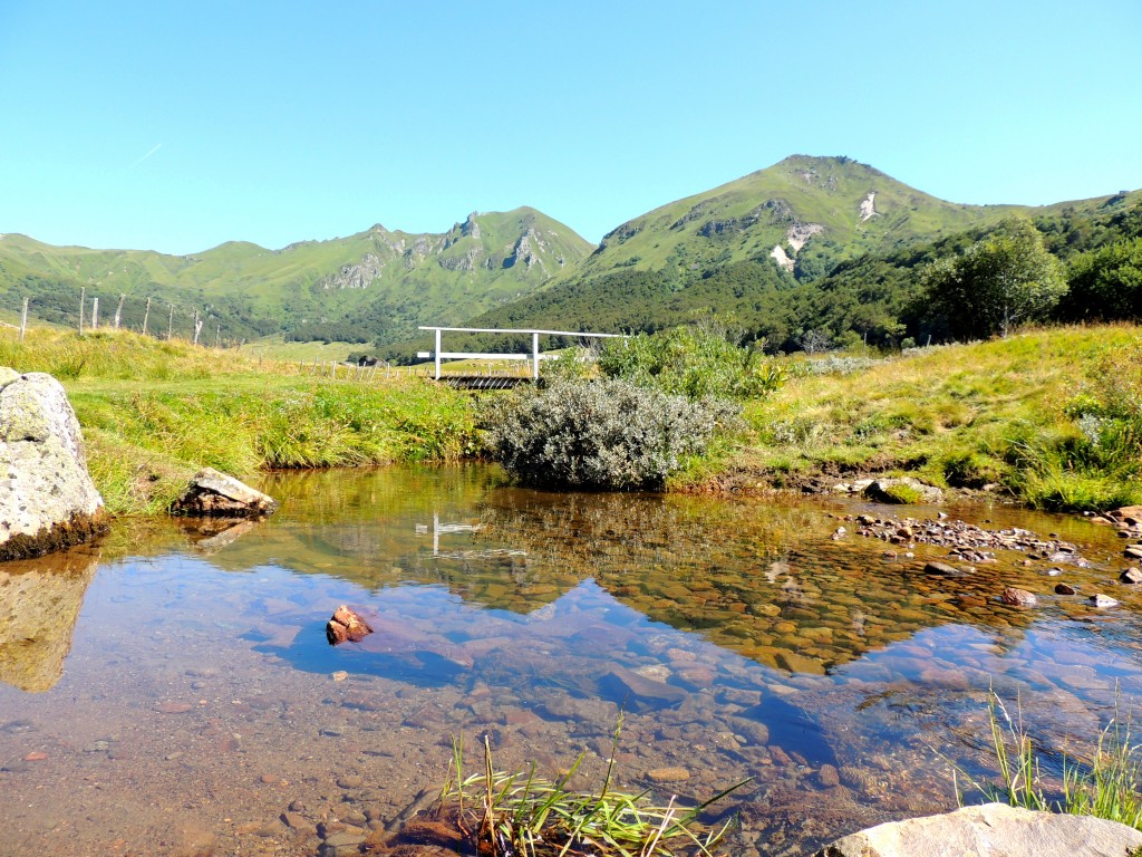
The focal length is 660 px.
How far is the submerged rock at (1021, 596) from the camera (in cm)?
650.0
